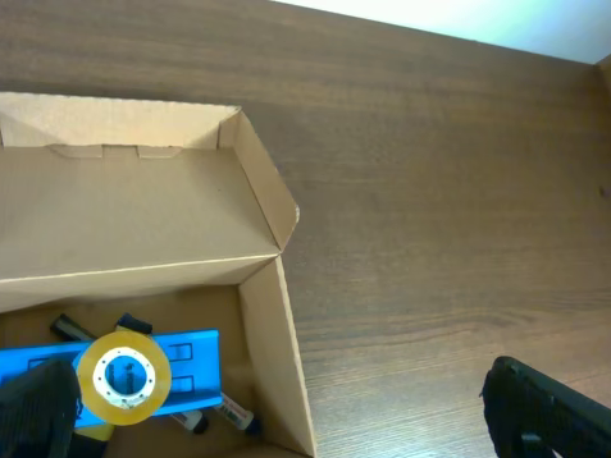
is the box at column 108, row 210 more right than the gripper fingers

no

tcp to the box at column 108, row 210 along the approach axis, how far

0.186 metres

